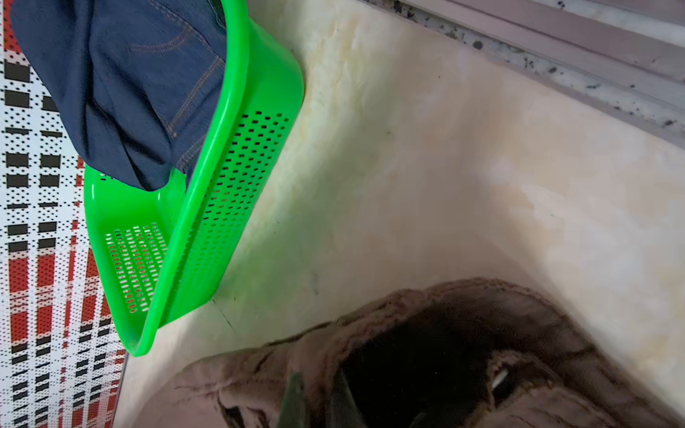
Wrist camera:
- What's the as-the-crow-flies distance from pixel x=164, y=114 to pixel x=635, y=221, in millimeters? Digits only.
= 420
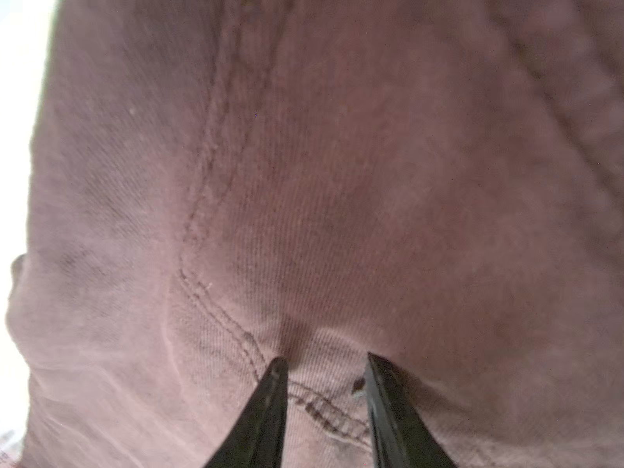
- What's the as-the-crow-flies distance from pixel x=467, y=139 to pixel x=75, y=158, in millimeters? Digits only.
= 130
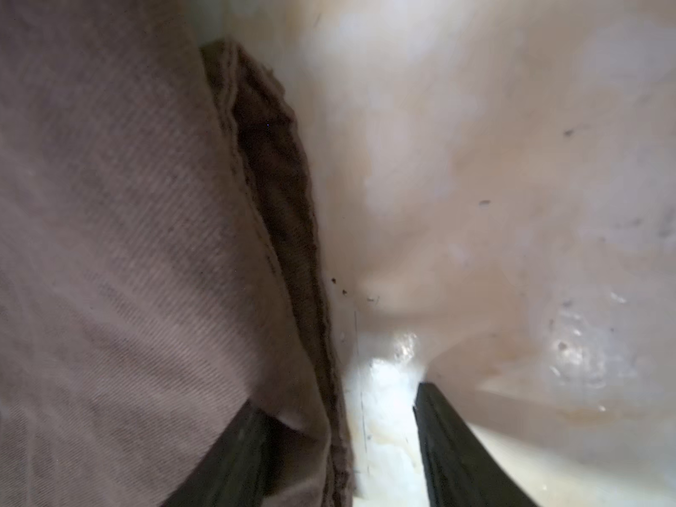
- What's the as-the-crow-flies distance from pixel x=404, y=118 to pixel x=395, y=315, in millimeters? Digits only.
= 57
